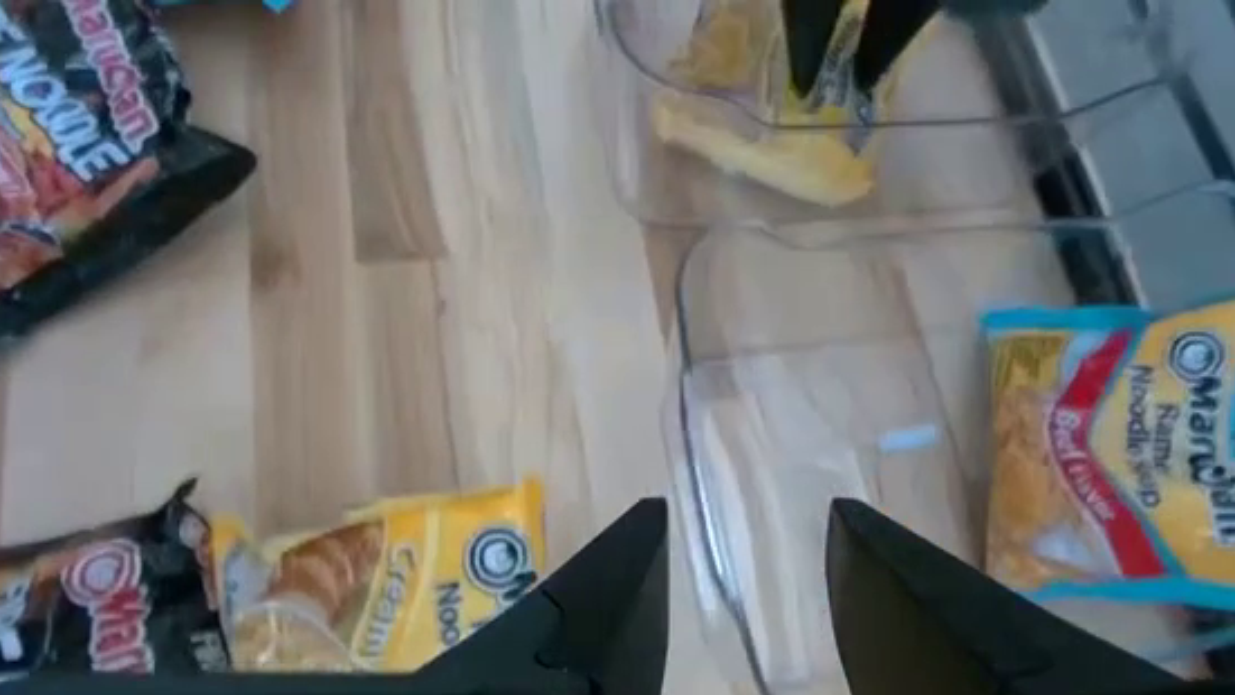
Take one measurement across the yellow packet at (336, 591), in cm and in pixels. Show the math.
Actual size ≈ 10.3 cm
Opposite edges: (223, 606), (543, 566)
Apparent size = √((543 - 223)² + (606 - 566)²) = 322 px
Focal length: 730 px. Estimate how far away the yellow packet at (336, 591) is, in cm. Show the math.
Depth = focal length × actual size / apparent size = 730 × 10.3 / 322 = 23.4 cm
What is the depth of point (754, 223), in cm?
37.1
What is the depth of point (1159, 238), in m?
0.385
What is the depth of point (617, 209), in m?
0.358
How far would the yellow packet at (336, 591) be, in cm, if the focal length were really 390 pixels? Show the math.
Depth = focal length × actual size / apparent size = 390 × 10.3 / 322 = 12.5 cm
